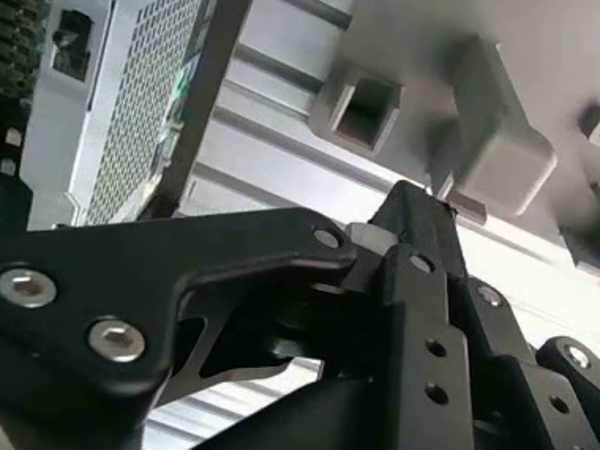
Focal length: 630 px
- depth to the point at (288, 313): 11.2 centimeters.
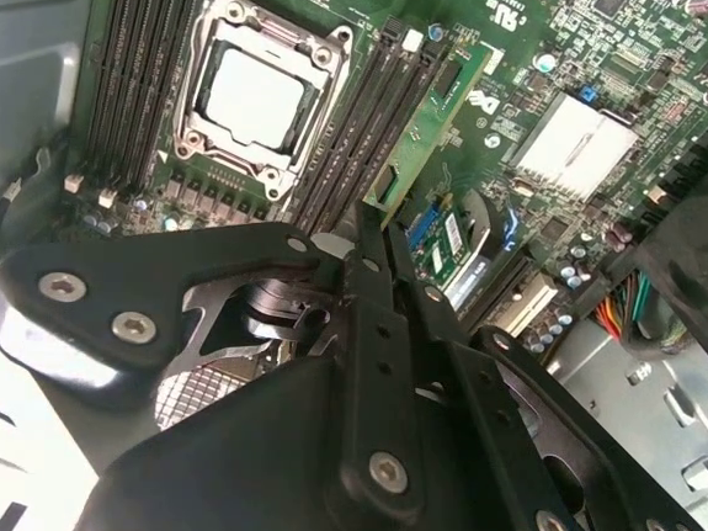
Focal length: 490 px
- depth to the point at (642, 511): 8.7 centimeters.
